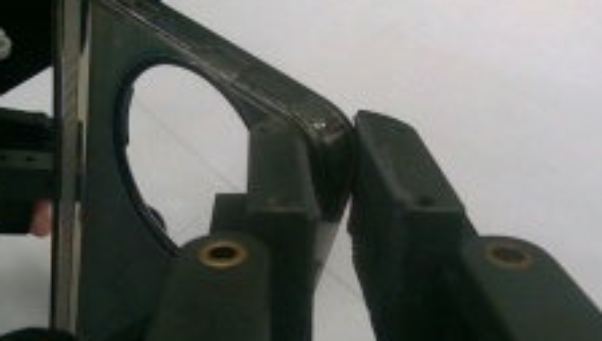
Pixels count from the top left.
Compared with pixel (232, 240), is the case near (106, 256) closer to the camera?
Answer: No
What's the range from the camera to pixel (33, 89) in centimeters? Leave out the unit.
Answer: 47.9
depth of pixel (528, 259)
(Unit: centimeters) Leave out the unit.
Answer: 7.1
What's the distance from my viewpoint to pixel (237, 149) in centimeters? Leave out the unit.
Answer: 38.2
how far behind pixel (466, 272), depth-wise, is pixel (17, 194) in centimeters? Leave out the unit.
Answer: 16.3
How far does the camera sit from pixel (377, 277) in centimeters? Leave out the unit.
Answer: 8.7
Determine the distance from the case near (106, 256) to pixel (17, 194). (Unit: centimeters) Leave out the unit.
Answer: 9.8
